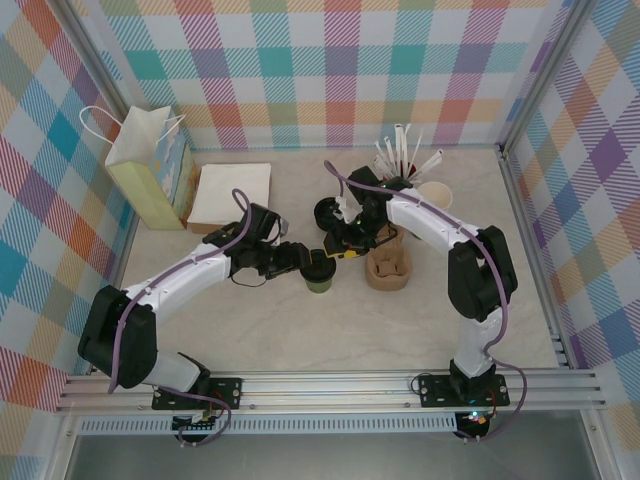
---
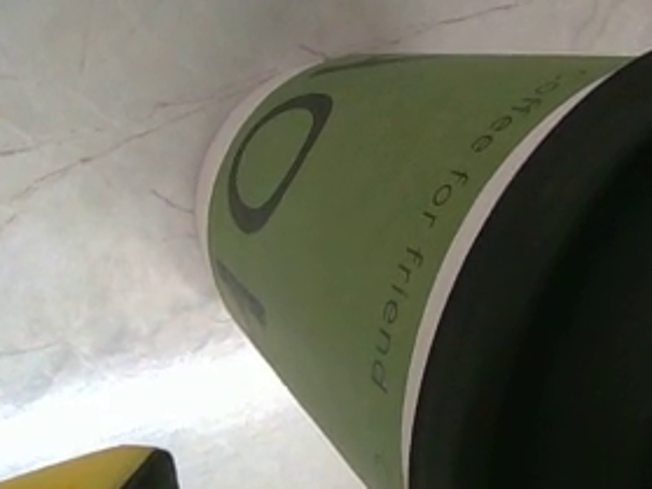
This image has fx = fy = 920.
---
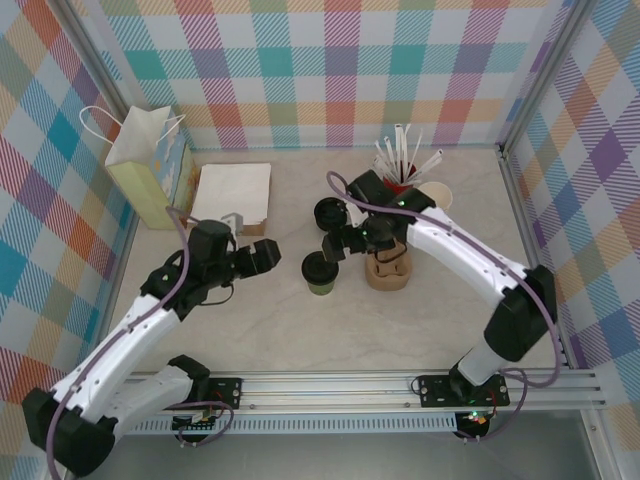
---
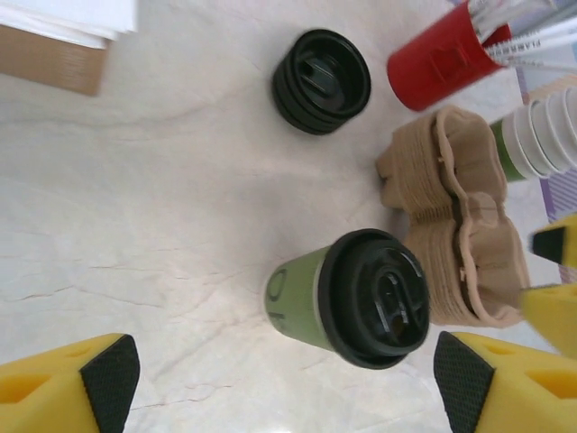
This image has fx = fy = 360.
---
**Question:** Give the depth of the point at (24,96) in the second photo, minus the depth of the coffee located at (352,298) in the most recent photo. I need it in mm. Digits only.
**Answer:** -35

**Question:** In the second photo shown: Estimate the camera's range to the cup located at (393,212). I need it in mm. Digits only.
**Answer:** 117

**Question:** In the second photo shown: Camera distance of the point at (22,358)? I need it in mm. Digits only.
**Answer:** 180

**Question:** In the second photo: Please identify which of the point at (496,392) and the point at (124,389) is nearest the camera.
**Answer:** point at (496,392)

